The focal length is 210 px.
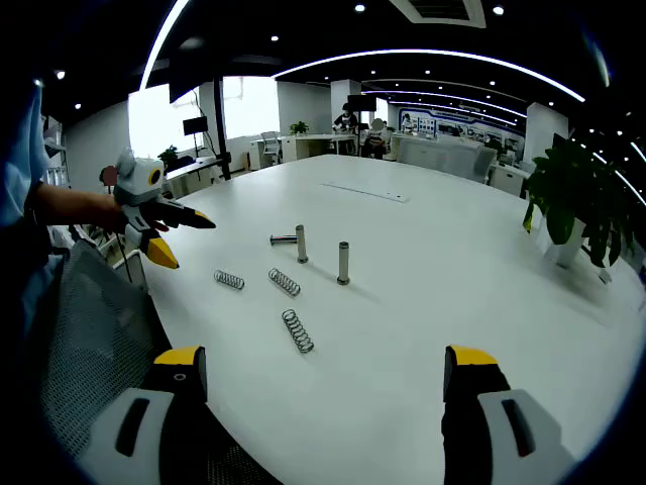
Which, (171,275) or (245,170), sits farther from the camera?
(245,170)

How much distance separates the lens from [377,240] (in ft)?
1.206

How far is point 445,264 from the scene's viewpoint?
30.2 centimetres

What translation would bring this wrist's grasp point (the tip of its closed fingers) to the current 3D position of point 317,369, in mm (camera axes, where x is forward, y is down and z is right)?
(51, 49, -13)

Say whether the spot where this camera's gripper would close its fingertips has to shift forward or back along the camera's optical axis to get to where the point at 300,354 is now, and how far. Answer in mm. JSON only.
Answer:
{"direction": "forward", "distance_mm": 66}

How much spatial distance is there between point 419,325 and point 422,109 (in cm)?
729.3

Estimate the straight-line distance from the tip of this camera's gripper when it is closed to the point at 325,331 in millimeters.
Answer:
93

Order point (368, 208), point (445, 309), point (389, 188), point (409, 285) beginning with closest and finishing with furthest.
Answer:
1. point (445, 309)
2. point (409, 285)
3. point (368, 208)
4. point (389, 188)

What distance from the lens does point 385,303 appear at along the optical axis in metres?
0.245

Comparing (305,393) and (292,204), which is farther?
(292,204)

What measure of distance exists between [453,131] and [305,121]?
4366 millimetres

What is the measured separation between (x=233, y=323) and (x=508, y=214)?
0.765m

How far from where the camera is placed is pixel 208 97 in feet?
10.316

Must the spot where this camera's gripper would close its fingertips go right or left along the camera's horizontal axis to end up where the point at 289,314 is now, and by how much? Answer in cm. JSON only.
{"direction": "left", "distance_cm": 4.6}

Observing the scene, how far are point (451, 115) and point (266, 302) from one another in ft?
23.515

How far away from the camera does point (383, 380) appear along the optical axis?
16.3cm

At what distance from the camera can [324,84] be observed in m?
4.990

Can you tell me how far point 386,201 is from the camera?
1.758ft

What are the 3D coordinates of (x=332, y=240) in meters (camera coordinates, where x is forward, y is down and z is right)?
(0.372, -0.016, 0.010)

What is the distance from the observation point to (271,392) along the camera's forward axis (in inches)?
6.10

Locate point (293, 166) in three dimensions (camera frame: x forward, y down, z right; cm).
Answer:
(98.5, -41.5, -16.5)

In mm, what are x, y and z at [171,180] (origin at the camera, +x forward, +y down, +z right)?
(750, -322, -714)

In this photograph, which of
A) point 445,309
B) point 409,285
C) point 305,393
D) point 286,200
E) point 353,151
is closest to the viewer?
point 305,393

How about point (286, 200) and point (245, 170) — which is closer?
point (286, 200)

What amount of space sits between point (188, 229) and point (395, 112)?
282.04 inches

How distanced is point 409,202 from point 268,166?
4.475 meters

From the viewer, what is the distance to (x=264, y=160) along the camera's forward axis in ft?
14.038
